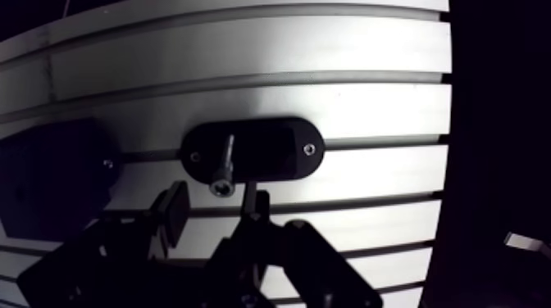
**Between the point at [157, 59] and the point at [59, 211], what's closest to the camera?**
point at [59, 211]

**What's the distance from my viewpoint to the point at [162, 23] (cm)?**
20.8

**From where this photo was taken, how far away is the point at [15, 215] (cm)?**
17.3

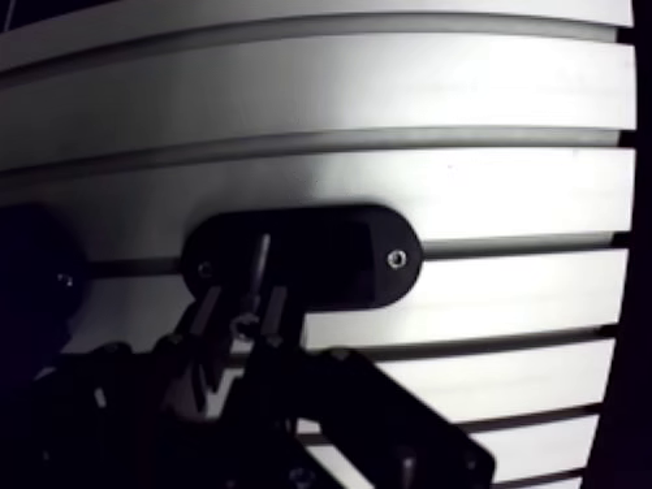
**What's the distance from my viewpoint to the point at [414, 223] (cm)?**
21.5

**From where this photo was taken, how far away is the point at [504, 307] (cm)?**
22.6

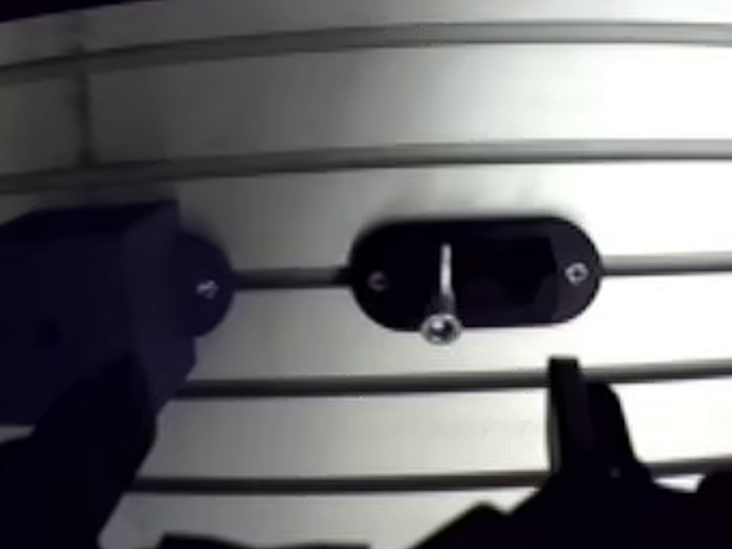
**What's the distance from my viewpoint to the point at [194, 52] (cm)?**
34.3

**From where this photo was taken, how far away is the point at [85, 188] (cm)?**
35.6

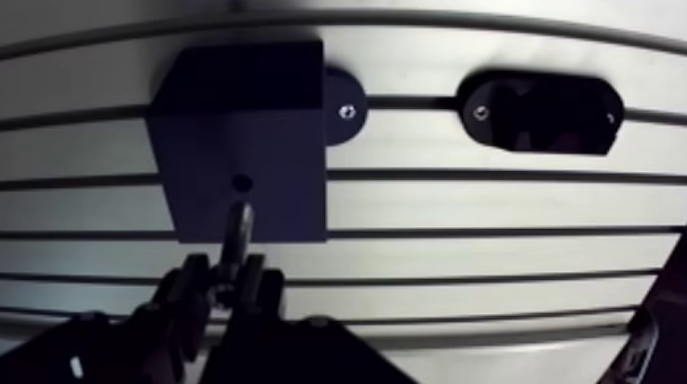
**What's the distance from my viewpoint to the point at [490, 243] (cm)?**
34.7

**From where this photo was taken, how far away is the point at [583, 204] (cm)?**
32.3

